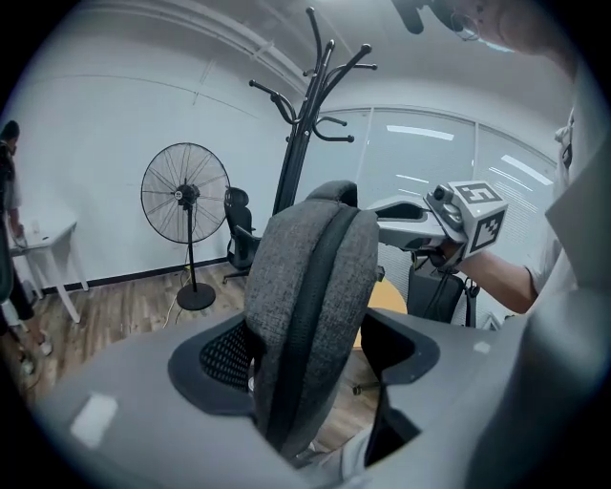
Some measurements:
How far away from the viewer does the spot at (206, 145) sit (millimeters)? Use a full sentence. Along the camera's viewing axis, the spot at (206, 145) is 1216mm out.
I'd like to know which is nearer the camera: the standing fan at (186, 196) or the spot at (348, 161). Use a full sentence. Comparing the standing fan at (186, 196) and the spot at (348, 161), the smaller distance from the camera belongs to the standing fan at (186, 196).
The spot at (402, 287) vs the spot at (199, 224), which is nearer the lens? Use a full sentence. Of the spot at (402, 287) and the spot at (199, 224), the lower depth value goes to the spot at (199, 224).
